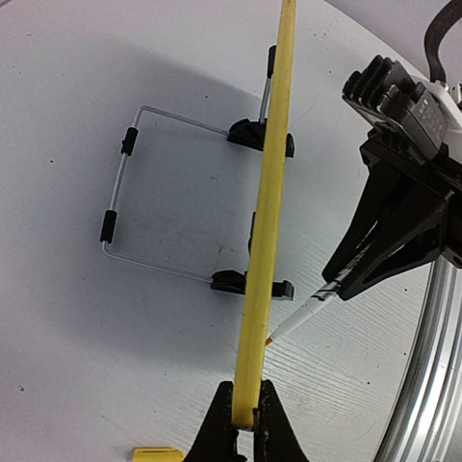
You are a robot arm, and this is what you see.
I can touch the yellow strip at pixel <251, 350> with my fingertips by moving 0.0 inches to the right, 1.4 inches up and 0.6 inches back.
